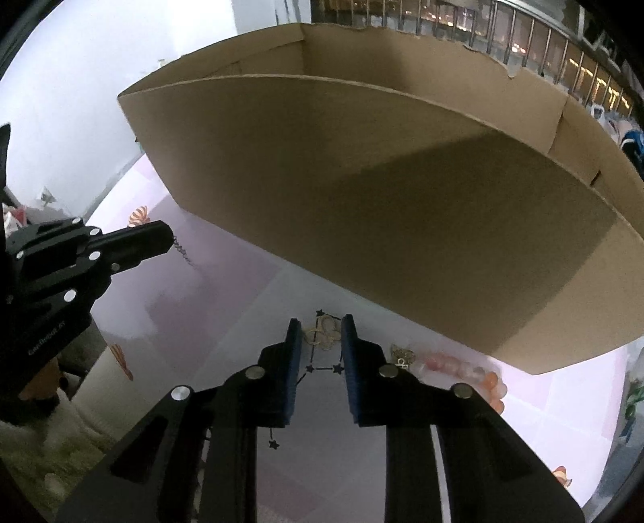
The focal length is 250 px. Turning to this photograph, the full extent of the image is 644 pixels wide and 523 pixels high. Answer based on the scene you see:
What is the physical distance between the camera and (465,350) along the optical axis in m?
0.121

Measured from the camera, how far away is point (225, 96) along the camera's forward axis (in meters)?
0.072

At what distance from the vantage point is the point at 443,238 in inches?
3.00

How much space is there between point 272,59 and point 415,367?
28.0cm

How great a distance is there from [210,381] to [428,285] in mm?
127

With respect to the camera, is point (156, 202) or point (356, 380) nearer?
point (356, 380)

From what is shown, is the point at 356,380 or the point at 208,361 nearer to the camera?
the point at 356,380

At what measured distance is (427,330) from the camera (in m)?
0.130

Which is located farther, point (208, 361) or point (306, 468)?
point (208, 361)

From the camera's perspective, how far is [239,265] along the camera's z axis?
15.9cm

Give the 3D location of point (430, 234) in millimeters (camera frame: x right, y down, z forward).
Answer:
(38, -11, 78)

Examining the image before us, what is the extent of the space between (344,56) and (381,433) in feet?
1.042

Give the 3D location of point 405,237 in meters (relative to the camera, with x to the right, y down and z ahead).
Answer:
(0.031, -0.010, 0.086)

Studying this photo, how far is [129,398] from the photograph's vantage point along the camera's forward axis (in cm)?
11.8

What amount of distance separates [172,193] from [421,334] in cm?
21.2

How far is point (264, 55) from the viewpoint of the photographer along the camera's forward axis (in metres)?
0.166

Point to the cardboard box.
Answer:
[362,193]

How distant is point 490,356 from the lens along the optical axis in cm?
11.7

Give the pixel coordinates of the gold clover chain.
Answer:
[322,334]
